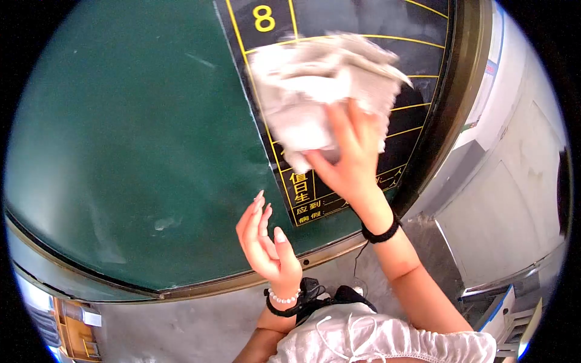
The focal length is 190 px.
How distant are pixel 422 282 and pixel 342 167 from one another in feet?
0.887

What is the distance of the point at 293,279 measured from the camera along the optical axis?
8.92 inches

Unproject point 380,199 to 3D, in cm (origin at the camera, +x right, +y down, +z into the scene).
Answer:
(13.6, 0.9, 24.7)

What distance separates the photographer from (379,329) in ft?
0.657

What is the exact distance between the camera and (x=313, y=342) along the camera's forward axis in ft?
0.690

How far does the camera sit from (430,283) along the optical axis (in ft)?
0.766

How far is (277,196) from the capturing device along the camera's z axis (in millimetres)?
303

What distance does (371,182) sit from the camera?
22.4 centimetres

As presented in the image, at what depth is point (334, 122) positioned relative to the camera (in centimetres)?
17.8

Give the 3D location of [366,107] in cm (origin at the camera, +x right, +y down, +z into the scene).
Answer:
(8.1, -8.8, 16.3)

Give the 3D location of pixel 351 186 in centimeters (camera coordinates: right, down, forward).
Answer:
(8.0, -0.8, 22.0)

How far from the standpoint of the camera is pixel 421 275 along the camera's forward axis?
0.256 metres

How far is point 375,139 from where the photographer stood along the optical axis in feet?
0.676
